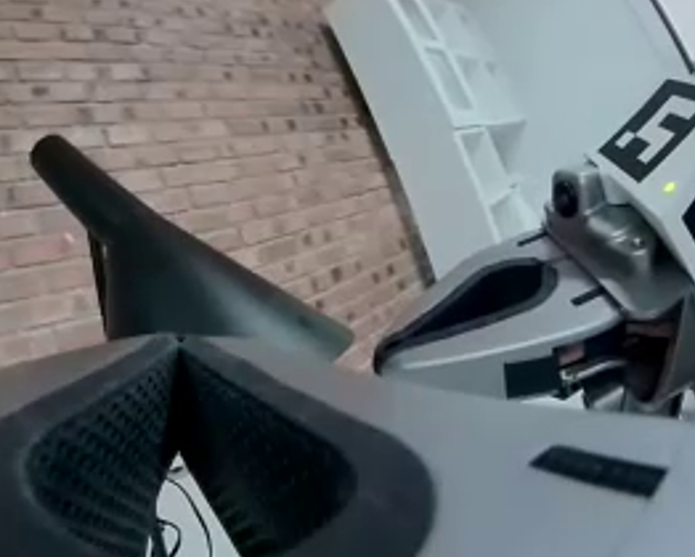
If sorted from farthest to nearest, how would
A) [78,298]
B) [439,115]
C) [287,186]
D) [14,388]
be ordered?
[439,115], [287,186], [78,298], [14,388]

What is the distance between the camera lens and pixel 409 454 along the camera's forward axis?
0.067 m

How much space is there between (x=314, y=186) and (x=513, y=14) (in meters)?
1.862

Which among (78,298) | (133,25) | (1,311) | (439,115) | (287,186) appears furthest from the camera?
(439,115)

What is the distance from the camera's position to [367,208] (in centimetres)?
142.6

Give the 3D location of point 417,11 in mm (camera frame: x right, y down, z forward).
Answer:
(354, -1004, 1443)

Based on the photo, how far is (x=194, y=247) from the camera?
0.252 metres

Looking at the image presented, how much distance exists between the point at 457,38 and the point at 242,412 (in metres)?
2.049

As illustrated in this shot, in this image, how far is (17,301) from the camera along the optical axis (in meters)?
0.586

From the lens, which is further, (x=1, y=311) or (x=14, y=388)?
(x=1, y=311)

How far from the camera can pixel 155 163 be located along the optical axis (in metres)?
0.836

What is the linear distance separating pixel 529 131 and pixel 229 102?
190.4 centimetres

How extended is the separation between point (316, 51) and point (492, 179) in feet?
2.665

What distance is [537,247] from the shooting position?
0.759 feet

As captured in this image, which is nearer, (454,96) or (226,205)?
(226,205)

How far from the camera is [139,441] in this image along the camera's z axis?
8.8cm

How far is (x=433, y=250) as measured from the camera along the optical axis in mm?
1511

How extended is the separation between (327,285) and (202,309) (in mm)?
989

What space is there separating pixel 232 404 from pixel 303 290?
1051 millimetres

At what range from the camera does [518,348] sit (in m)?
0.181

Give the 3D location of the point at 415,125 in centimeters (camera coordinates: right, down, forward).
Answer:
(25.5, -50.5, 139.5)

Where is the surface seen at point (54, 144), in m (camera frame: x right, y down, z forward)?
(-0.258, -0.110, 0.281)

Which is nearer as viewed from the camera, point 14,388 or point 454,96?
point 14,388
